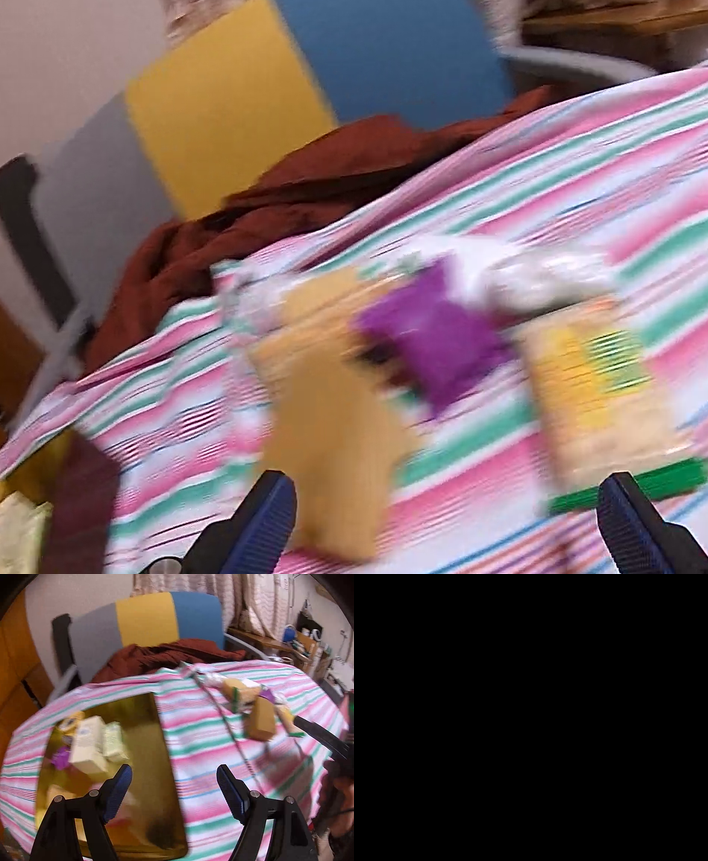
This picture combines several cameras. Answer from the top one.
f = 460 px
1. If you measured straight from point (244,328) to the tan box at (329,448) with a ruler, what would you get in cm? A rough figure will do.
19
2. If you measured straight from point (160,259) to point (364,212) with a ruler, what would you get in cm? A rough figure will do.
37
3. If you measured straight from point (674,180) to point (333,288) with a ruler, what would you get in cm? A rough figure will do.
25
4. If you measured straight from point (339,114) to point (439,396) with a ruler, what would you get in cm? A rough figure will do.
80
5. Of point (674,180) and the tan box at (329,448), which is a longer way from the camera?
point (674,180)
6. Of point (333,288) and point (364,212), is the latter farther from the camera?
Yes
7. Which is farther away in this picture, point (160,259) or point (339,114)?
point (339,114)
